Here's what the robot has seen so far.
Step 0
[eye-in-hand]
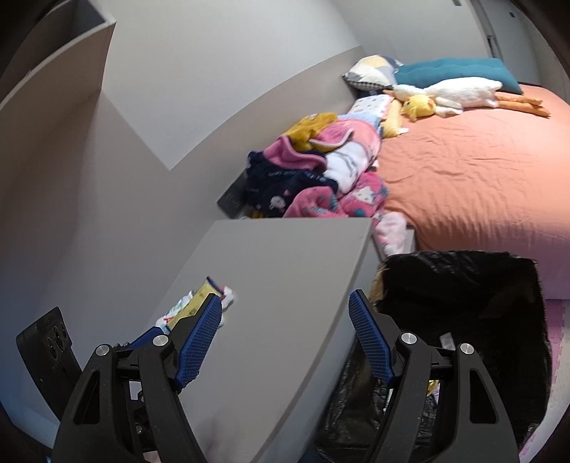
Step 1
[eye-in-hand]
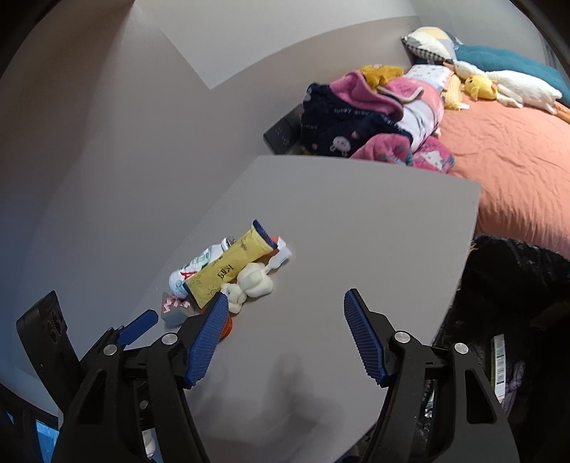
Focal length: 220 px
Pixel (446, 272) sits 17 centimeters from the camera.
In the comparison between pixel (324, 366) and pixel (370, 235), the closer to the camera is pixel (324, 366).
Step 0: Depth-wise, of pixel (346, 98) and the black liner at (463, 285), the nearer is the black liner at (463, 285).
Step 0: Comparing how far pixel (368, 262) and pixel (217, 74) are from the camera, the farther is pixel (217, 74).
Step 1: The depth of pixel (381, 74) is 46 centimeters.
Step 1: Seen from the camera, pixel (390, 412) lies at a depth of 4 centimeters.
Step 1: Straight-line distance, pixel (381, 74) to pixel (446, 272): 61 centimeters.
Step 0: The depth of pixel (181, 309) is 38 centimeters.
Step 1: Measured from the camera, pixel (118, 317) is 40 centimeters away.
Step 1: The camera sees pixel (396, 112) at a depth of 38 centimeters.
